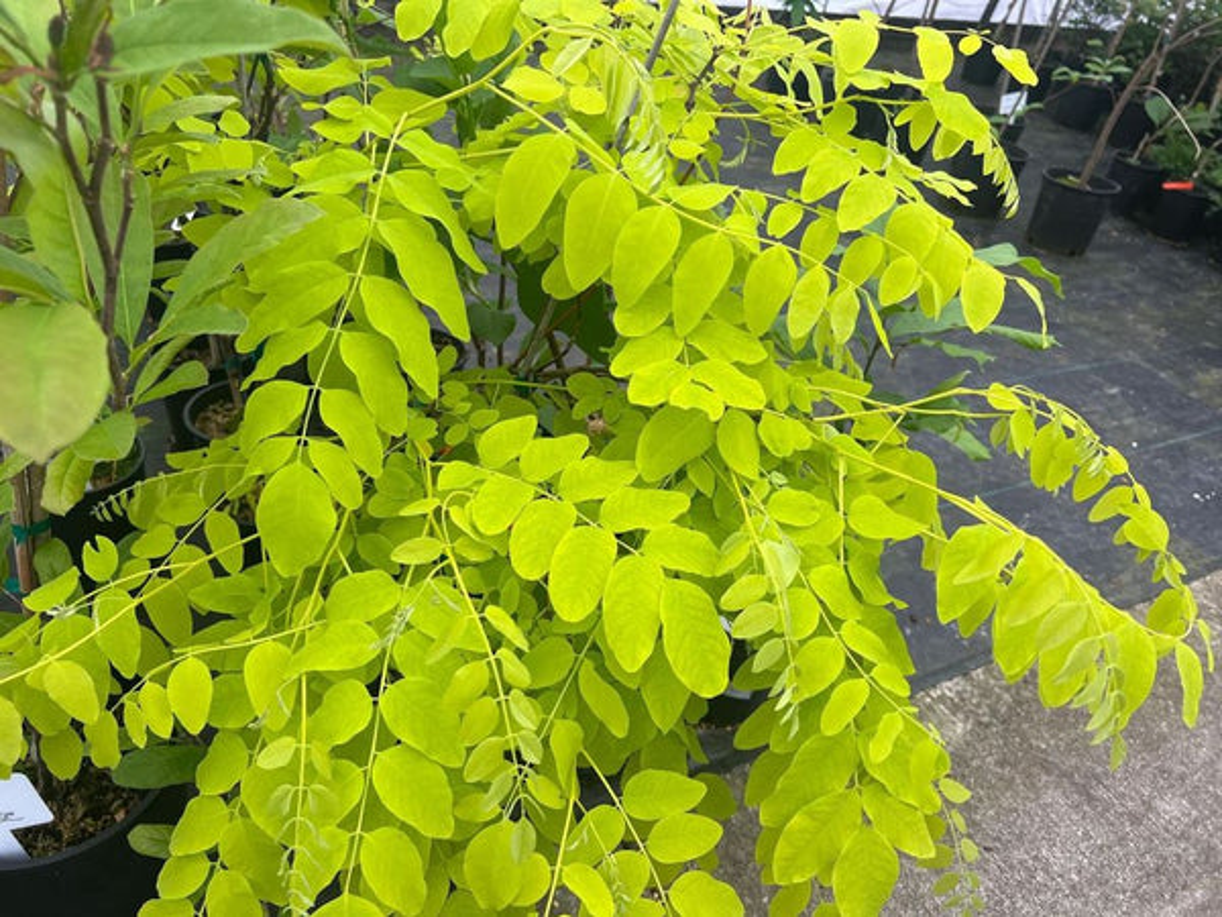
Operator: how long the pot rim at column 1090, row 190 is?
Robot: At its longest, the pot rim at column 1090, row 190 measures roughly 0.22 metres.
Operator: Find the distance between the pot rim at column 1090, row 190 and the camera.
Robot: In this image, the depth of the pot rim at column 1090, row 190 is roughly 3.41 metres.
